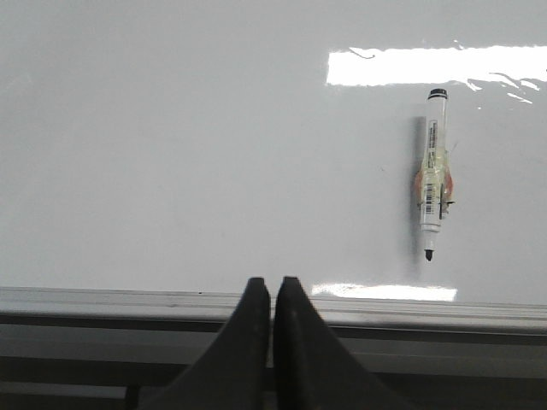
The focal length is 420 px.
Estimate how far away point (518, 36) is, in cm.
39.0
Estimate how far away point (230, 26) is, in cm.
39.8
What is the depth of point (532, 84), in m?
0.37
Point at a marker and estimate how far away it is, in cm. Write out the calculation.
Location: (433, 179)
Endpoints: (433, 90), (433, 250)
Span in the image = 250 − 90 = 160 px
True span ≈ 13.0 cm
Distance from the camera = focal length × true span / span in the image = 420 × 13.0 / 160 = 34.1 cm
